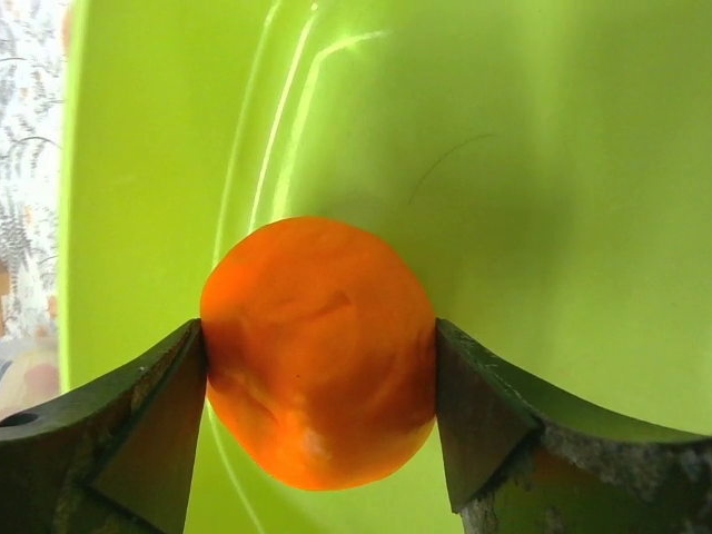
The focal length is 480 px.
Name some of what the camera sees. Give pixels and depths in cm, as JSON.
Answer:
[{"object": "orange-red round fruit", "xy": [318, 350], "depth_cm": 11.9}]

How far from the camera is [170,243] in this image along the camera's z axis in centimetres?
20.0

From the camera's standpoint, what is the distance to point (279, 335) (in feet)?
0.40

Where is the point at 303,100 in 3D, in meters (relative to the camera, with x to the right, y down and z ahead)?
(-0.022, -0.067, 0.192)

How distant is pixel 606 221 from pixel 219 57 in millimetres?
142

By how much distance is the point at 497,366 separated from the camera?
105mm

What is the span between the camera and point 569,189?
14.4 cm

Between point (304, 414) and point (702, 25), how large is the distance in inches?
5.33

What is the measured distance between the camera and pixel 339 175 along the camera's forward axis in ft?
0.62

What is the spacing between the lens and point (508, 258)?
0.16 metres

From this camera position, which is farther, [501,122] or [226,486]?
[226,486]

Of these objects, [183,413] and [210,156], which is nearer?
[183,413]

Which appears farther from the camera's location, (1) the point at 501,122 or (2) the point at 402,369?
(1) the point at 501,122

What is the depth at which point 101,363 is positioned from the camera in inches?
7.72

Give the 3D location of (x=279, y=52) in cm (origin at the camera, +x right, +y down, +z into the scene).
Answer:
(-3.0, -8.3, 18.5)

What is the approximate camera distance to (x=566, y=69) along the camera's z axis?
0.458ft

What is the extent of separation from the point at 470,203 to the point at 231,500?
170 mm

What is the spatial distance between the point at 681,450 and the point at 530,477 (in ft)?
0.12
